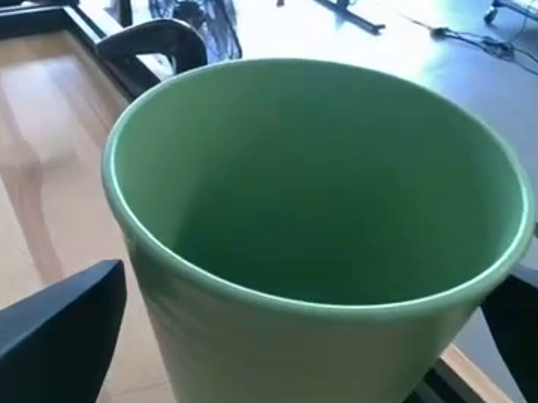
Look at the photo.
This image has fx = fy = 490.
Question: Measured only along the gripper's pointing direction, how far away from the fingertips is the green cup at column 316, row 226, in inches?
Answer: 1.2 in.

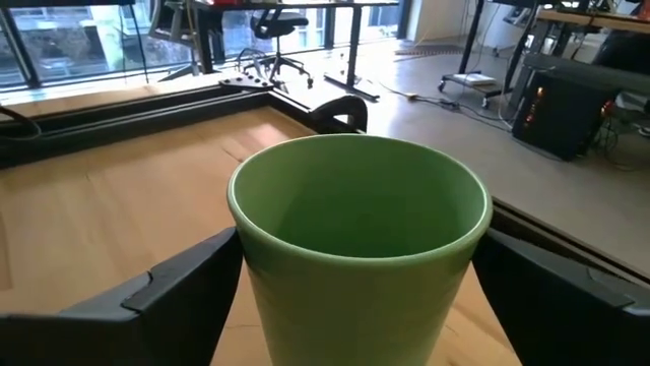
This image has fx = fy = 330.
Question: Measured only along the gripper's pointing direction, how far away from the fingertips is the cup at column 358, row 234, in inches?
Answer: 1.4 in.

